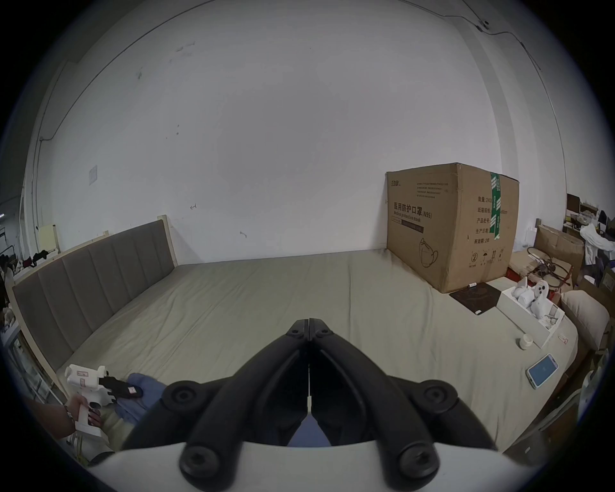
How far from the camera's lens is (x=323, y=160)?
1.00 metres

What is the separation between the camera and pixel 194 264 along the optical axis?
1.12 m

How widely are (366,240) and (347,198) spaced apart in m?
0.30

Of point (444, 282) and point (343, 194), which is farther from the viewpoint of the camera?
point (343, 194)

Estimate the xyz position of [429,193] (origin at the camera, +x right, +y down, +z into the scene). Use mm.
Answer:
(519, -224, 642)

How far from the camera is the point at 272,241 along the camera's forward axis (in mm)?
1131

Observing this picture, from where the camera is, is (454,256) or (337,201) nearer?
(454,256)

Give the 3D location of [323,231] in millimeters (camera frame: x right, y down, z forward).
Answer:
(97, -94, 1125)

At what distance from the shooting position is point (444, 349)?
33.7 cm

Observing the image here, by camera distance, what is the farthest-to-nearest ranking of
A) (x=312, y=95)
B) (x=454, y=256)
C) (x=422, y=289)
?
(x=312, y=95)
(x=422, y=289)
(x=454, y=256)

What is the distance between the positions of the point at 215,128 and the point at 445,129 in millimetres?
1609

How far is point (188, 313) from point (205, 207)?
72.3cm

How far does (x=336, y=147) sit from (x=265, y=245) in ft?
2.47

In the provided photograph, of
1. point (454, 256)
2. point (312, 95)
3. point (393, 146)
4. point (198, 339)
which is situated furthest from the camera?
point (393, 146)

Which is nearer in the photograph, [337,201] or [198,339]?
[198,339]

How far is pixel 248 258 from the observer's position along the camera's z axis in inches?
45.56

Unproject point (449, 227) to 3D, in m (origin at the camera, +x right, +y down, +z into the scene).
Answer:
(0.527, -0.069, 0.538)

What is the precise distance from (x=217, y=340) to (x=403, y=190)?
1057mm

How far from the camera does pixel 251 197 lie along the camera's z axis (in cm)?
104.8

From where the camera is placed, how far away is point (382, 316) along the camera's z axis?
0.52 metres

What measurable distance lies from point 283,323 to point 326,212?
739 millimetres

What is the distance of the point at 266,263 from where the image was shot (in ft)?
3.46

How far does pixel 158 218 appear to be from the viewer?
1.02 meters
